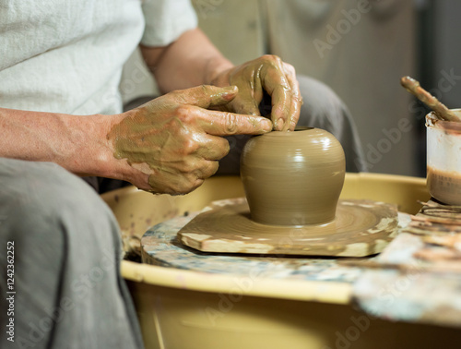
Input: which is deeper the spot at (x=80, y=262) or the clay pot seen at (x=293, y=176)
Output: clay pot seen at (x=293, y=176)
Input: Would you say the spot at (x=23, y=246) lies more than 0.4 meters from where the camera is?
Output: yes
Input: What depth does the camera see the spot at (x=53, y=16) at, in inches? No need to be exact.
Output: 42
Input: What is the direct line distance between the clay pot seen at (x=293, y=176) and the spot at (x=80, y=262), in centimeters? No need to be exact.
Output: 29
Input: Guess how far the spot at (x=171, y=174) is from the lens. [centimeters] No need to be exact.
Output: 97
